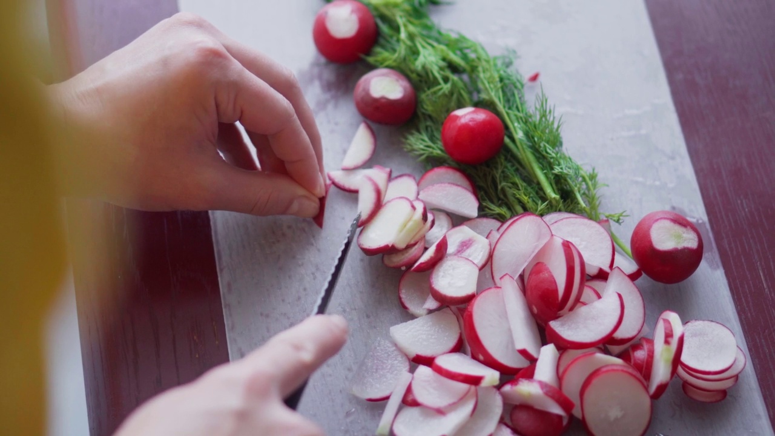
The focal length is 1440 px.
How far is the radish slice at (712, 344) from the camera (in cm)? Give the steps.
Edges: (682, 347), (737, 347)
Physical size ≈ 2.1 cm
Apparent size = 737 - 682 = 55 px
Depth = focal length × physical size / apparent size = 1440 × 2.1 / 55 = 55.0 cm
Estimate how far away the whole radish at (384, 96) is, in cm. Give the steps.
Edges: (353, 96), (416, 96)
Physical size ≈ 2.7 cm
Apparent size = 416 - 353 = 63 px
Depth = focal length × physical size / apparent size = 1440 × 2.7 / 63 = 61.7 cm
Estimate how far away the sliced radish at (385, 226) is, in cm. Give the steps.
Edges: (404, 197), (365, 254)
Physical size ≈ 2.8 cm
Apparent size = √((404 - 365)² + (254 - 197)²) = 69 px
Depth = focal length × physical size / apparent size = 1440 × 2.8 / 69 = 58.4 cm
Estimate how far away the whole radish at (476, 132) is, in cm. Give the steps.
Edges: (441, 135), (505, 135)
Physical size ≈ 2.6 cm
Apparent size = 505 - 441 = 64 px
Depth = focal length × physical size / apparent size = 1440 × 2.6 / 64 = 58.5 cm
